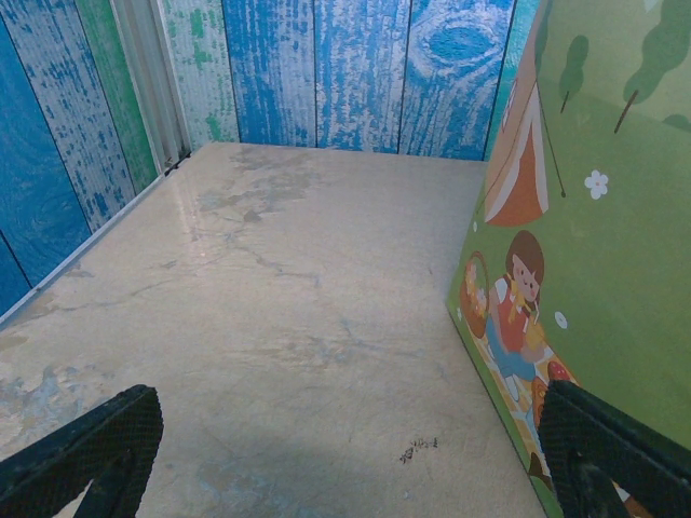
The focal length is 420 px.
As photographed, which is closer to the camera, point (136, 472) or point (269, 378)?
point (136, 472)

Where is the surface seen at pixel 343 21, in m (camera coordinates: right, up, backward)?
(-0.004, 0.237, -0.416)

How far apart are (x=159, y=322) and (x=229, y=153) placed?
0.834 ft

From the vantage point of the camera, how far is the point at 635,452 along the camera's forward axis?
64 mm

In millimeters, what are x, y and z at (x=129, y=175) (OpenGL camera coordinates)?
(-237, 91, -455)

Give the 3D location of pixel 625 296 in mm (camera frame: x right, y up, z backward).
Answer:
(77, -10, -115)

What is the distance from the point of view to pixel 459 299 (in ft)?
0.82

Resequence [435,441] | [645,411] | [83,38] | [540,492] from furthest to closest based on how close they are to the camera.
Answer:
[83,38]
[435,441]
[540,492]
[645,411]

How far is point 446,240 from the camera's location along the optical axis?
1.107 ft

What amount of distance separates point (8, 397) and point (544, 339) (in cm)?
26.5

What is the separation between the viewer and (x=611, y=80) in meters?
0.11

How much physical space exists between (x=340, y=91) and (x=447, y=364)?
33.0 cm

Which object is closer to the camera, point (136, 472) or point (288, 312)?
point (136, 472)

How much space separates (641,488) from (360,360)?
18.5 cm

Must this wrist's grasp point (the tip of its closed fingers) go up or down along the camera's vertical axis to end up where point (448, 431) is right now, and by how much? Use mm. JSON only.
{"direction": "down", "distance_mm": 52}

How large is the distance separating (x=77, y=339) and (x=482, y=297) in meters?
0.24

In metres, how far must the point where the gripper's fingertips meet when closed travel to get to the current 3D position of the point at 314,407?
0.13

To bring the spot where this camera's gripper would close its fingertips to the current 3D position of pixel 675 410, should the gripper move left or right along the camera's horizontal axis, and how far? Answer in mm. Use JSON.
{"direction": "right", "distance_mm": 80}

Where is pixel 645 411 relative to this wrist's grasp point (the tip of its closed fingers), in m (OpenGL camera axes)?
(0.079, -0.008, -0.016)

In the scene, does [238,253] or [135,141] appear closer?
[238,253]

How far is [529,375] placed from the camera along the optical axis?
17.3cm

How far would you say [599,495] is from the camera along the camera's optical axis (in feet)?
0.26

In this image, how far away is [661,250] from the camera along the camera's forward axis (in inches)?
4.06

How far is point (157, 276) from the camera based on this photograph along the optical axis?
11.81 inches

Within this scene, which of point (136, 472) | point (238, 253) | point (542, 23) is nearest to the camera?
point (136, 472)

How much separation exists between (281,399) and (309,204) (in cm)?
20.0

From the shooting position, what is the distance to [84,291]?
286 mm
